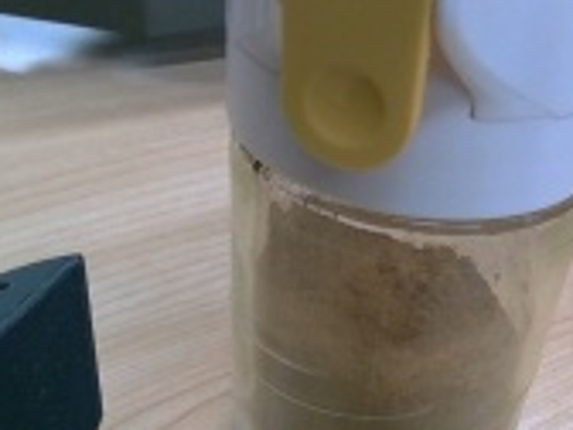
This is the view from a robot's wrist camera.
depth from camera for the point at (397, 366)
Use a full sentence.
The distance between the lens and the point at (397, 366) is 11.0 cm.
Given the point at (46, 104) and the point at (151, 377), return the one farther from the camera. Use a full sentence.
Of the point at (46, 104) and the point at (151, 377), the more distant from the viewpoint is the point at (46, 104).
Would you say the point at (325, 360) lies more than 20 cm from where the camera is?
no
What is the Euclidean distance between the point at (325, 360) and the point at (151, 377)? Use a full sentence.
The actual distance between the point at (325, 360) and the point at (151, 377) is close to 7.3 cm.
Compute the depth of the point at (417, 189) in camera coordinates. Use a full sentence.
The z-distance from the camera to the point at (417, 189) is 9.0 cm.
what is distance of the point at (277, 206) to the camera
Use a full sentence.
The point at (277, 206) is at a depth of 10.3 cm.
The point at (410, 377) closer than 6 cm to the lens?
no
